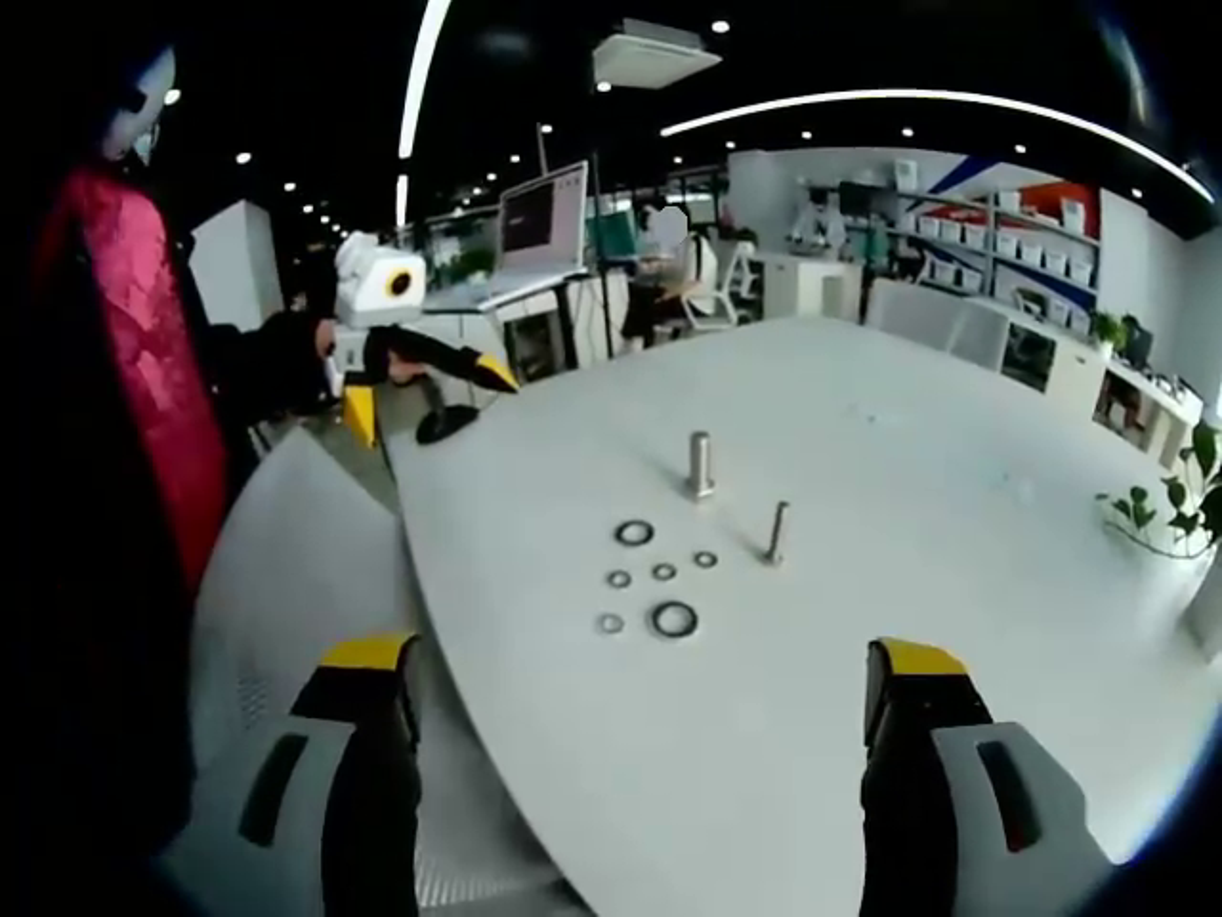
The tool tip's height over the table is 13.2 cm.
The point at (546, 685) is 0.0 cm above the table.
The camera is 25.2 cm above the table.
